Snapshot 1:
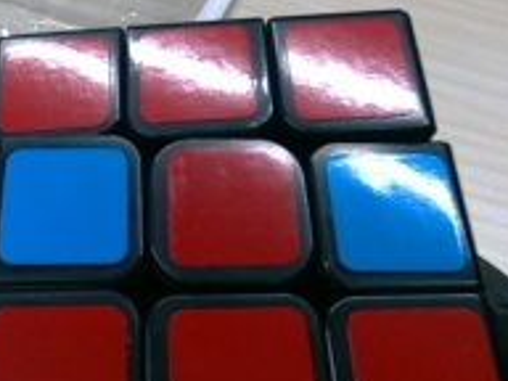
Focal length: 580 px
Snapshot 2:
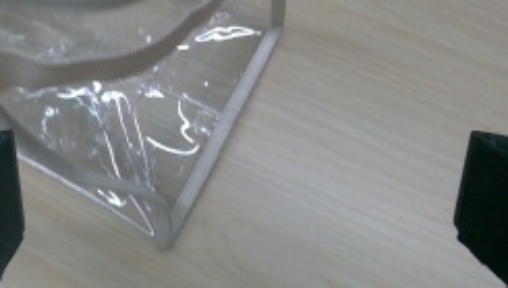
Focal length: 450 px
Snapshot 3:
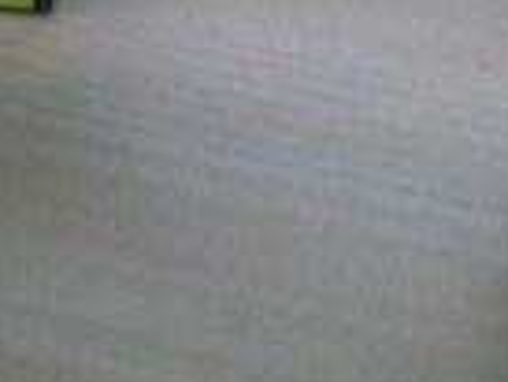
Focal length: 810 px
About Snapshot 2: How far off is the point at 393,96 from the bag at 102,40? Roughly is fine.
23 cm

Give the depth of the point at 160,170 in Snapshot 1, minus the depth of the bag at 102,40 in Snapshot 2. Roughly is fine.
-27 cm

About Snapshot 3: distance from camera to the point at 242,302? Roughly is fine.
10 cm

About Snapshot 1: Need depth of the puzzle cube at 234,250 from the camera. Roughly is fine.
7 cm

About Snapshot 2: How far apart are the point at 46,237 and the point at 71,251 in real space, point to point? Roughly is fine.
2 cm

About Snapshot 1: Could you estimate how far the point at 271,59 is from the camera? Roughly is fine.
9 cm

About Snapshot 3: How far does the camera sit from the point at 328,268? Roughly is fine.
11 cm

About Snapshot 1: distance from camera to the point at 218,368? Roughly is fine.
7 cm

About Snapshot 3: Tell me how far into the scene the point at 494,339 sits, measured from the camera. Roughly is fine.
11 cm

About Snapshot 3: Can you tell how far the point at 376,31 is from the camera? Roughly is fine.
12 cm

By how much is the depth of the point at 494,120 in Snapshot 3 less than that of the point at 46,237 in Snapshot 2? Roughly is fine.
15 cm

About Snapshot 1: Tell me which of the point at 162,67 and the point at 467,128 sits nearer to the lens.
The point at 162,67

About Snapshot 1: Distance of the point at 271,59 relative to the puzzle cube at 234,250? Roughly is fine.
3 cm

